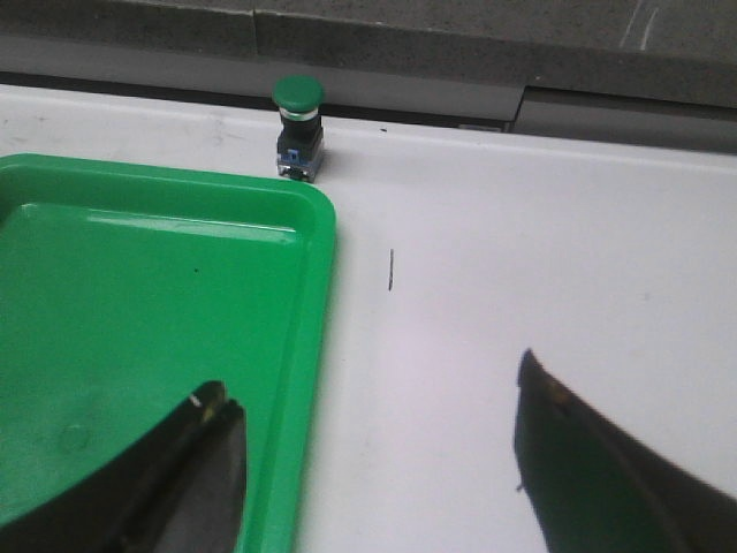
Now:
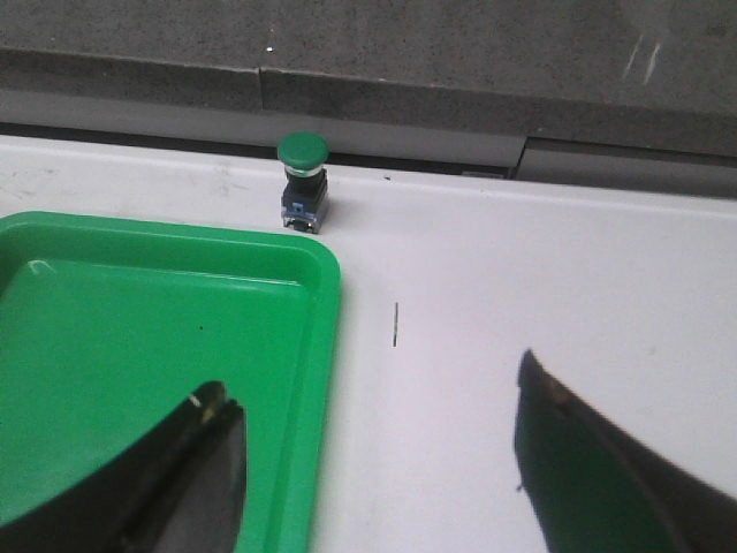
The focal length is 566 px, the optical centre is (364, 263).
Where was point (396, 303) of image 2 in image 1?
[392, 250]
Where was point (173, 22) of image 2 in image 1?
out of view
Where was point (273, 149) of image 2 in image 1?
[267, 98]
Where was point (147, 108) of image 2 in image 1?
[140, 55]
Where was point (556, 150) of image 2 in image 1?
[554, 101]
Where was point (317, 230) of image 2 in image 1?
[312, 180]
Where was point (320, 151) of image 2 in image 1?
[315, 94]
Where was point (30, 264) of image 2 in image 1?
[23, 207]
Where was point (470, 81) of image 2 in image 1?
[468, 26]
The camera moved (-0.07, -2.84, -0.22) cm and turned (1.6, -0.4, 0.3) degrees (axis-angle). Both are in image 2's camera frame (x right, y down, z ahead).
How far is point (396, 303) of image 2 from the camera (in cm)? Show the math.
Same point in image 1: (392, 250)
Lens distortion: small
With the camera's turn undone = (392, 250) rotated by (-1.6, 0.4, -0.3) degrees = (396, 266)
Shift in y = 266 − 303 = -37 px
Pixels from centre = 266 − 263 = 3 px
Depth = (focal length × move down − pixels from centre × move ahead) / shift = (566 × (-2.84) − 3 × (-0.22)) / (-37) = (-1607.44 − (-0.66)) / (-37) = -1606.78 / (-37) = 43.4 cm
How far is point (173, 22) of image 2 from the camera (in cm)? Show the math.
Same point in image 1: out of view, so can't triangulate
Depth ≈ 47.8 cm
